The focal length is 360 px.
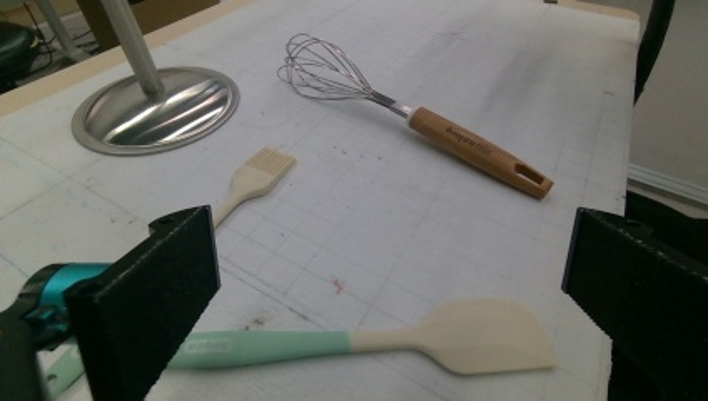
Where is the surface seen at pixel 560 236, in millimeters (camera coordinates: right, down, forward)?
(139, 25, 245)

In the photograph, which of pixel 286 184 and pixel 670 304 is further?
pixel 286 184

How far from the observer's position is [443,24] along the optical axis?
486 mm

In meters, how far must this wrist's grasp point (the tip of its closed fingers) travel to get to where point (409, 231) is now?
0.14

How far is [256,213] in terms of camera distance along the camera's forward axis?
0.26 metres

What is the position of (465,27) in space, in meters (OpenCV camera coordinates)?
(0.147, -0.230, 0.481)

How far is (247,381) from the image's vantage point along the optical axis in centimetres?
17.9

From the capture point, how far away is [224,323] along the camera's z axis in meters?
0.20

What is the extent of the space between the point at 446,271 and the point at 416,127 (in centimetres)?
13.0

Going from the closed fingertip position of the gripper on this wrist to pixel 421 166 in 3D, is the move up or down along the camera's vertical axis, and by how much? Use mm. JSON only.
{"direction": "up", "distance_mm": 34}

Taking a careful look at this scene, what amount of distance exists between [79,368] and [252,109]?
0.24 metres

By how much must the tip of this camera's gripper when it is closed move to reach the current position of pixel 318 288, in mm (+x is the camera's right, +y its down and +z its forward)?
(-31, 45, 102)

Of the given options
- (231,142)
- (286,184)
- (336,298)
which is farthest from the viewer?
(231,142)

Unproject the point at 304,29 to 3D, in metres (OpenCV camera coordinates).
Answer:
(-0.065, -0.222, 0.470)

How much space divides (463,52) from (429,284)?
1.055 feet

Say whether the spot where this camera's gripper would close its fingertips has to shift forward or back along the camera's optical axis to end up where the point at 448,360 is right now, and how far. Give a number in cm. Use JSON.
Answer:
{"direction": "forward", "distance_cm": 7.3}

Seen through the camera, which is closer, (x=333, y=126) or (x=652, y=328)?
(x=652, y=328)

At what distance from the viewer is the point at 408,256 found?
0.761ft

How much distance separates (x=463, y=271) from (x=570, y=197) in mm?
113

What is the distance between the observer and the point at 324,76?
388mm

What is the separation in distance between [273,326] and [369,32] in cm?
39.7

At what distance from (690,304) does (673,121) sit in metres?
1.40

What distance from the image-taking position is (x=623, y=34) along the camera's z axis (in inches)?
18.60

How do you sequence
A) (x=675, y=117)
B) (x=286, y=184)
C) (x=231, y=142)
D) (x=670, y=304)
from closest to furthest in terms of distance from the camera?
(x=670, y=304) < (x=286, y=184) < (x=231, y=142) < (x=675, y=117)

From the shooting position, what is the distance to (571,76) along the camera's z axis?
0.40 m

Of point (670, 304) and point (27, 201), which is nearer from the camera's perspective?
point (670, 304)

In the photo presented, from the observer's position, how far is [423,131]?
0.30m
